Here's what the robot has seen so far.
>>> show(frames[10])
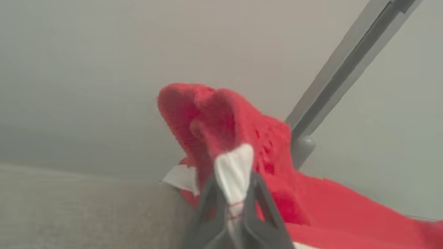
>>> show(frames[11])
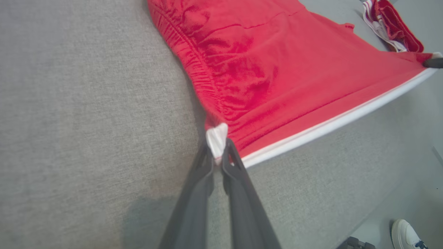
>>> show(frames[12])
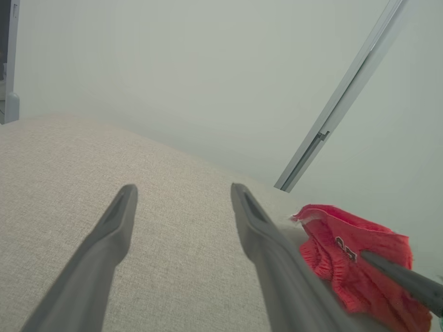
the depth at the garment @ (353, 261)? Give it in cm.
Looks like 30.8 centimeters.
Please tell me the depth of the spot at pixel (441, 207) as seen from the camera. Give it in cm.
Estimated at 95.2 centimeters.
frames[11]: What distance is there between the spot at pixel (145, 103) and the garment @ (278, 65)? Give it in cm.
approx 13.9 centimeters
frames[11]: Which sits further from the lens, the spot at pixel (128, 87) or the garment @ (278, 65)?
The garment @ (278, 65) sits farther back.
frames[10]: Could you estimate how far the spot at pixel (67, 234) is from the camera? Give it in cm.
Looks like 14.5 centimeters.
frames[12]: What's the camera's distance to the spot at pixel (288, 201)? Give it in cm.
The spot at pixel (288, 201) sits about 50.4 centimeters away.
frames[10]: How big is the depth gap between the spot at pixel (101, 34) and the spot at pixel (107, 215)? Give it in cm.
20.2 centimeters more distance.
